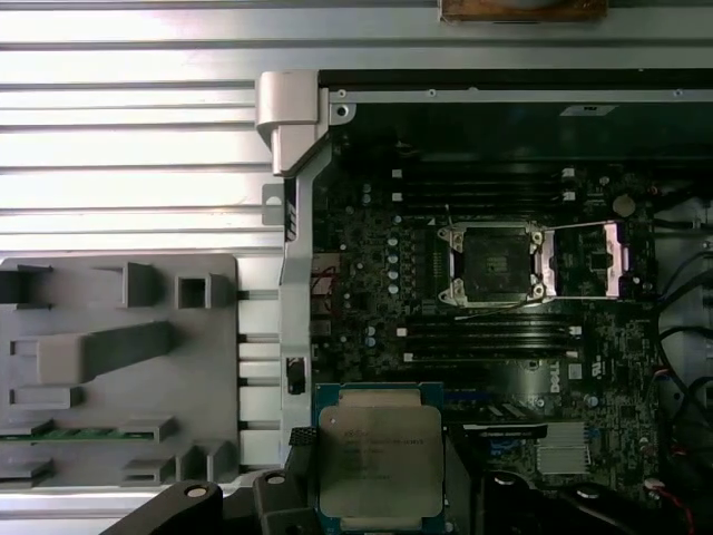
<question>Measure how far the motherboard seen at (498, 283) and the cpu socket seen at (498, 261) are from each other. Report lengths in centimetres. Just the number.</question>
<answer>2.0</answer>
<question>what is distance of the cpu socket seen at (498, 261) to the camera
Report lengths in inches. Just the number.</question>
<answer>15.3</answer>
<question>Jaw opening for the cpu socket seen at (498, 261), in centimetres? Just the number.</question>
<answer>8.7</answer>
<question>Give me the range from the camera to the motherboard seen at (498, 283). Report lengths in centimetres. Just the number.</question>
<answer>38.6</answer>
